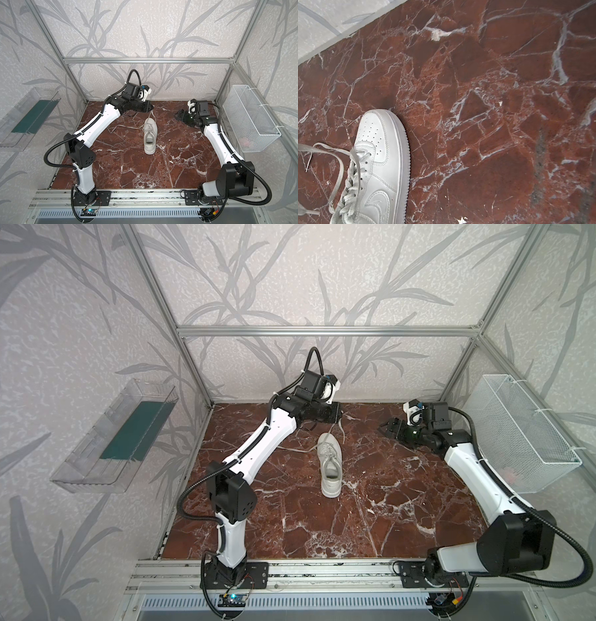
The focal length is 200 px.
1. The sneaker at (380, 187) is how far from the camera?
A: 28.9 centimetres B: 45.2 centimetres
A
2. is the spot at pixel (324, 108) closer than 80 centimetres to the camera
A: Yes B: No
A
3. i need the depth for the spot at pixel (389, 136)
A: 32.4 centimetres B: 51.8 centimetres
A
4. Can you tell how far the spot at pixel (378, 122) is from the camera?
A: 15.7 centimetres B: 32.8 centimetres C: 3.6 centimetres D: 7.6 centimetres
B
